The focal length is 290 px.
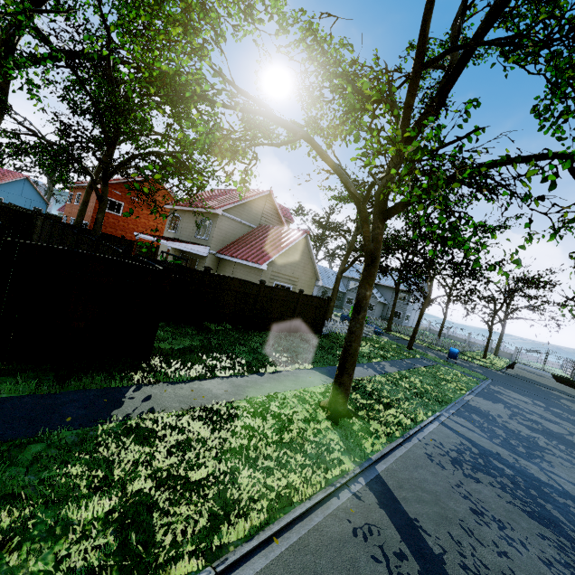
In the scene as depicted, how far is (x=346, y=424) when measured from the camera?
7276mm

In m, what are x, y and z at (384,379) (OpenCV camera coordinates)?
(4.20, 3.98, 12.52)

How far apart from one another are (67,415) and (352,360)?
5984 mm

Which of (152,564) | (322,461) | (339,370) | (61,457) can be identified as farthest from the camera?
(339,370)

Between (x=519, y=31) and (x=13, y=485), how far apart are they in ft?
43.5

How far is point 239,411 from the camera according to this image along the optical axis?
20.6 feet

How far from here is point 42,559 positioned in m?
2.75

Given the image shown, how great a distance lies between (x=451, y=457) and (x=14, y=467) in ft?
28.2

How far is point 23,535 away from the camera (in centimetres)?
288

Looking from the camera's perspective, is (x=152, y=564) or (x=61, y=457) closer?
(x=152, y=564)

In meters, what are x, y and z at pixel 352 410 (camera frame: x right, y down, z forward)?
(1.77, 3.36, 7.92)

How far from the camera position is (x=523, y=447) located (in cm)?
942

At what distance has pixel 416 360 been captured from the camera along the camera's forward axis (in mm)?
19953

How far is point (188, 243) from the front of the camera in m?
20.2

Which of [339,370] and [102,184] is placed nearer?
[339,370]

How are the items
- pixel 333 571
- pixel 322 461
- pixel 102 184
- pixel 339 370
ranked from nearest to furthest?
pixel 333 571
pixel 322 461
pixel 339 370
pixel 102 184

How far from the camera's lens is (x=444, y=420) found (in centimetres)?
990

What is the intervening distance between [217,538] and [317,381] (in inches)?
258

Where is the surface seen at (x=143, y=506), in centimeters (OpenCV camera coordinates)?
(-176, 268, 353)

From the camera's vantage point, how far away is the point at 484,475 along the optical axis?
685cm

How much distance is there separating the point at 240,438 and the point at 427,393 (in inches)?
389

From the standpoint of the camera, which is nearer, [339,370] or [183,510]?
[183,510]

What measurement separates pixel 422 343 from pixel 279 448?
32.0 m
